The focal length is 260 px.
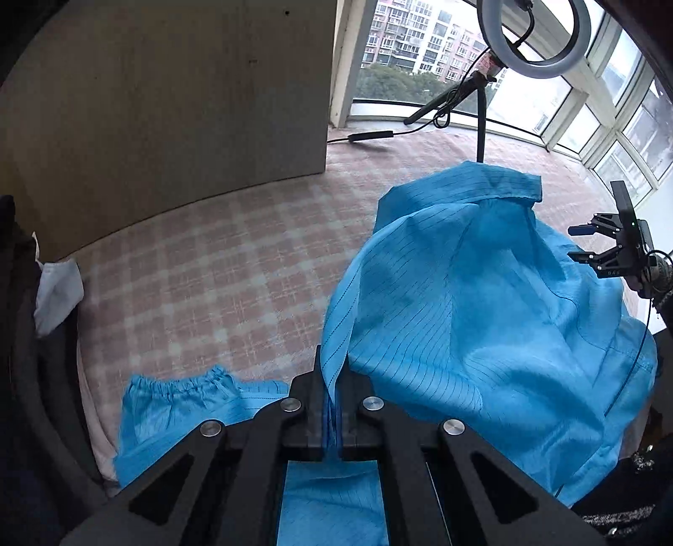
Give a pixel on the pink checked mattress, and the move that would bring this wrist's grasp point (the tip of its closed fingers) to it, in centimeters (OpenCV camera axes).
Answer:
(219, 269), offset (-10.3, -4.8, 8.9)

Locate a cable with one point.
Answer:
[378, 137]

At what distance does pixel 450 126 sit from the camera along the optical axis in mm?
451

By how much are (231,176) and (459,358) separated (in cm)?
29.1

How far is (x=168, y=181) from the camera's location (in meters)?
0.227

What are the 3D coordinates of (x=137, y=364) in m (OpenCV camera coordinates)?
(-0.166, 0.069, 0.165)

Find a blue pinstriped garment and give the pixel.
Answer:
(470, 294)

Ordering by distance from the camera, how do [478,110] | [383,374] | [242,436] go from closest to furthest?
[242,436]
[383,374]
[478,110]

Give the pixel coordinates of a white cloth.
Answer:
(55, 294)

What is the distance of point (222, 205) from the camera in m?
0.254

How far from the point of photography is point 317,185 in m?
0.287

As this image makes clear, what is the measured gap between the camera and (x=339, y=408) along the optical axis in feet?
0.258

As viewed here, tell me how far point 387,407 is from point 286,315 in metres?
0.147

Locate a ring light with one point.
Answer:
(534, 33)

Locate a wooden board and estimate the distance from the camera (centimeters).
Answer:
[168,105], 16.4 centimeters

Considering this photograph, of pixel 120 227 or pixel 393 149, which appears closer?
pixel 120 227

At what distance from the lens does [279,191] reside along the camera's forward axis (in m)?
0.273

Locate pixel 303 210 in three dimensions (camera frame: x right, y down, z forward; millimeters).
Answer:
(-31, -78, 266)

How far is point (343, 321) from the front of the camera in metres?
0.107

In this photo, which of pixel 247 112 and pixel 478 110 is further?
pixel 478 110

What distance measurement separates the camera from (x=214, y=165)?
0.791 feet

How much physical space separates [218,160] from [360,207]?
0.551 feet

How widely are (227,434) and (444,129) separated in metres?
0.588
